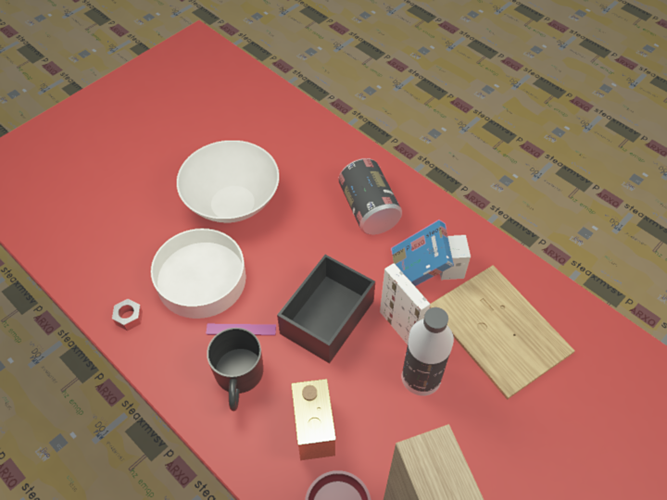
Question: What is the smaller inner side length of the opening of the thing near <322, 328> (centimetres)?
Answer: ~8.2cm

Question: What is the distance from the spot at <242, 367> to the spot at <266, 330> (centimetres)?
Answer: ~6.8cm

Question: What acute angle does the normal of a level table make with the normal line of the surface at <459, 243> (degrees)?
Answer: ~0°

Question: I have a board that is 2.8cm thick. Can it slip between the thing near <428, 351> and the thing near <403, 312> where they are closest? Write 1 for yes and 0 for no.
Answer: 0

